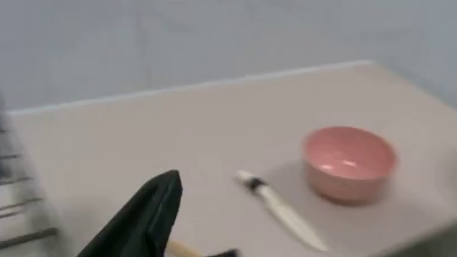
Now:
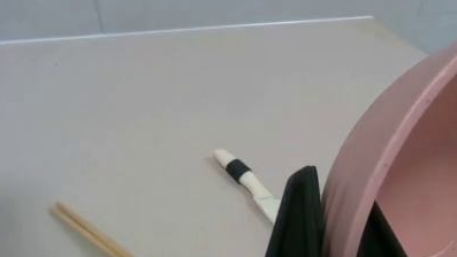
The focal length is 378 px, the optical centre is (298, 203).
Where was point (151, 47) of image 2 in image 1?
[187, 97]
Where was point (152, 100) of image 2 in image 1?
[189, 137]
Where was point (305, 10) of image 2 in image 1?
[312, 59]
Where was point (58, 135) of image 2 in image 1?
[121, 165]
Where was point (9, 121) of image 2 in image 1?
[86, 156]
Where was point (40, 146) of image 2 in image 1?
[109, 173]
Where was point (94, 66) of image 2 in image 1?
[145, 113]
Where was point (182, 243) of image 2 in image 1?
[215, 237]
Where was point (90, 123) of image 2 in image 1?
[144, 156]
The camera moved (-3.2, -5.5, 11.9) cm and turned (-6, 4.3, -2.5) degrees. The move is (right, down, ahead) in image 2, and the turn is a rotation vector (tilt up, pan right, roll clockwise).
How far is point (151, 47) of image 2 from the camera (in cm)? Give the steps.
Match in image 1: (187, 97)
Lens distortion: small
Corrected for the turn = (187, 97) rotated by (6, -4.3, 2.5) degrees = (157, 44)
Disparity in x = 157 − 151 = 6 px, too small to triangulate
Estimated depth ≈ 67.0 cm
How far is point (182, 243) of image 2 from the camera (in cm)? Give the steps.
Match in image 1: (215, 237)
Lens distortion: small
Corrected for the turn = (215, 237) rotated by (6, -4.3, 2.5) degrees = (184, 193)
Disparity in y = 193 − 243 = -50 px
Pixels from centre = 193 − 203 = -10 px
Depth = (focal length × move down − pixels from centre × move ahead) ÷ disparity = (378 × (-5.5) − (-10) × 11.9) ÷ (-50) = (-2079 − (-119)) ÷ (-50) = -1960 ÷ (-50) = 39.2 cm
